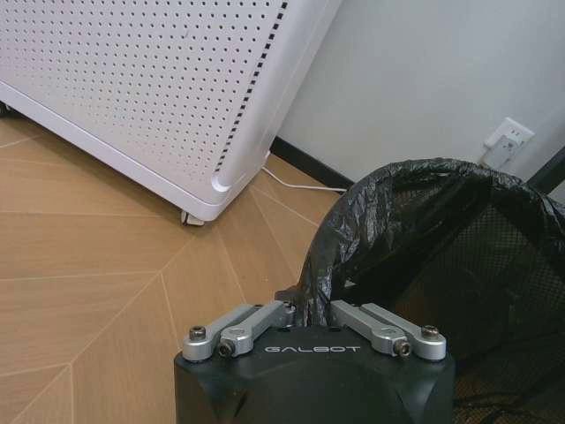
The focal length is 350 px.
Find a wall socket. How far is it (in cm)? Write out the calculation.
Location: (510, 136)
Endpoints: (492, 134), (515, 154)
Apparent size = √((515 - 492)² + (154 - 134)²) = 30 px
Actual size ≈ 7.5 cm
Depth = focal length · actual size / apparent size = 350 · 7.5 / 30 = 87.5 cm
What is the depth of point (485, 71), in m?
0.84
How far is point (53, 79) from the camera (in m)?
0.61
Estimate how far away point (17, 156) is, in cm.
65.4
